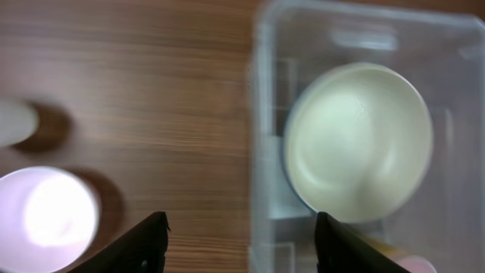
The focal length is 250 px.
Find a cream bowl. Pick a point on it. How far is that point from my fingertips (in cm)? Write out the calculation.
Where the fingertips would meet: pixel (240, 224), depth ~ 9.5 cm
Cream bowl: pixel (358, 142), depth ~ 35.7 cm
Forward = object depth - fingertip depth = 35.7 - 9.5 = 26.2 cm
Right of the fingertips ~ 16.8 cm
Down from the fingertips ~ -2.6 cm
Total distance = sqrt(forward**2 + right**2 + down**2) = sqrt(26.2**2 + 16.8**2 + (-2.6)**2) = 31.2 cm
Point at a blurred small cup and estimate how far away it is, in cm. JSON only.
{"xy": [15, 121], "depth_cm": 26.5}
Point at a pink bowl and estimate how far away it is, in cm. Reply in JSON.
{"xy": [47, 218], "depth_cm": 30.9}
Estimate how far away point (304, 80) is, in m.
0.378
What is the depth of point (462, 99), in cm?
32.5
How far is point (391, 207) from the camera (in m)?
0.330
